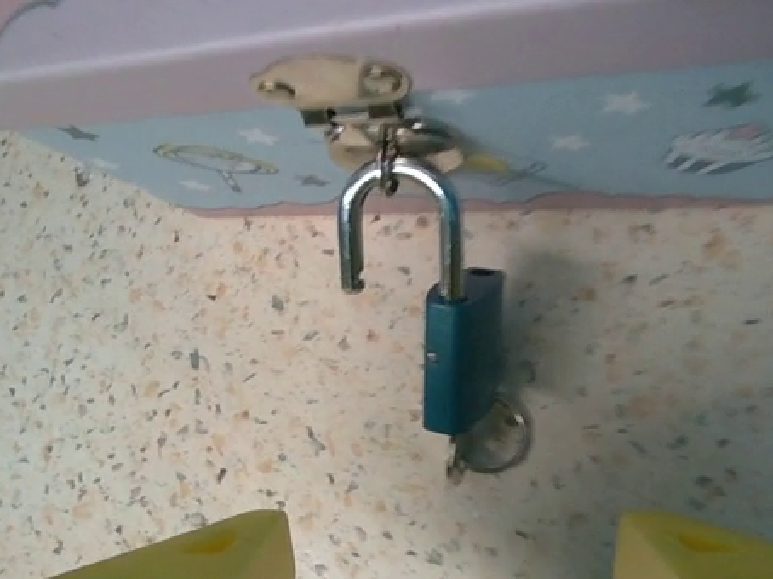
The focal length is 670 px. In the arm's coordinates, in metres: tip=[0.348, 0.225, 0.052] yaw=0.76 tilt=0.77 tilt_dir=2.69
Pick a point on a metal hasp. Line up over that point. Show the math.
Metal hasp: pixel (348, 92)
Where the gripper would land: (521, 522)
Offset right in the image: about -0.006 m
Offset up in the image: about 0.059 m
Image right, in the arm's axes = (cos(yaw), sin(yaw)) = (cos(0.76), sin(0.76)) = (0.725, 0.689)
Image up, in the arm's axes = (-sin(yaw), cos(yaw)) = (-0.689, 0.725)
Move = offset right * image right + offset up * image up = -0.006 * (0.725, 0.689) + 0.059 * (-0.689, 0.725) = (-0.045, 0.039) m
Target = tip + move = (0.348, 0.225) + (-0.045, 0.039) = (0.303, 0.264) m
Distance to move = sqrt((-0.045)^2 + 0.039^2) = 0.060 m
Lined up already (within 0.02 m)? 0.060 >= 0.02, so no
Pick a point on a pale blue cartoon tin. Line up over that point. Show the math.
Pale blue cartoon tin: pixel (612, 34)
Where the gripper would land: (521, 522)
Offset right in the image: about 0.028 m
Offset up in the image: about 0.055 m
Image right, in the arm's axes = (cos(yaw), sin(yaw)) = (cos(0.76), sin(0.76)) = (0.725, 0.689)
Image up, in the arm's axes = (-sin(yaw), cos(yaw)) = (-0.689, 0.725)
Move = offset right * image right + offset up * image up = 0.028 * (0.725, 0.689) + 0.055 * (-0.689, 0.725) = (-0.018, 0.059) m
Target = tip + move = (0.348, 0.225) + (-0.018, 0.059) = (0.330, 0.284) m
Distance to move = sqrt((-0.018)^2 + 0.059^2) = 0.062 m
Lined up already (within 0.02 m)? 0.062 >= 0.02, so no
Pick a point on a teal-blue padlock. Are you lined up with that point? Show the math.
Teal-blue padlock: pixel (460, 356)
Where the gripper would land: (521, 522)
Offset right in the image: about -0.004 m
Offset up in the image: about 0.028 m
Image right, in the arm's axes = (cos(yaw), sin(yaw)) = (cos(0.76), sin(0.76)) = (0.725, 0.689)
Image up, in the arm's axes = (-sin(yaw), cos(yaw)) = (-0.689, 0.725)
Move = offset right * image right + offset up * image up = -0.004 * (0.725, 0.689) + 0.028 * (-0.689, 0.725) = (-0.022, 0.018) m
Target = tip + move = (0.348, 0.225) + (-0.022, 0.018) = (0.326, 0.243) m
Distance to move = sqrt((-0.022)^2 + 0.018^2) = 0.028 m
Lined up (within 0.02 m)? 0.028 >= 0.02, so no
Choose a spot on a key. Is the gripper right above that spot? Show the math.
Key: pixel (492, 440)
Where the gripper would land: (521, 522)
Offset right in the image: about -0.005 m
Offset up in the image: about 0.016 m
Image right, in the arm's axes = (cos(yaw), sin(yaw)) = (cos(0.76), sin(0.76)) = (0.725, 0.689)
Image up, in the arm's axes = (-sin(yaw), cos(yaw)) = (-0.689, 0.725)
Move = offset right * image right + offset up * image up = -0.005 * (0.725, 0.689) + 0.016 * (-0.689, 0.725) = (-0.015, 0.008) m
Target = tip + move = (0.348, 0.225) + (-0.015, 0.008) = (0.333, 0.233) m
Distance to move = sqrt((-0.015)^2 + 0.008^2) = 0.017 m
Lined up (within 0.02 m)? 0.017 < 0.02, so yes
